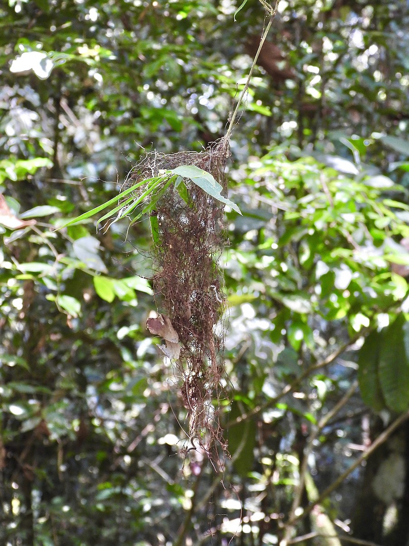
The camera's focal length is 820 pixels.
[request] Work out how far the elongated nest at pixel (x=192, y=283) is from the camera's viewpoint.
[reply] Around 1.24 metres.
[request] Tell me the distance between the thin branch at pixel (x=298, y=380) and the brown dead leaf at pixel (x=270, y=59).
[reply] Around 0.83 metres.
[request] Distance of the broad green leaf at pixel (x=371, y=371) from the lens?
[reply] Around 1.95 metres.
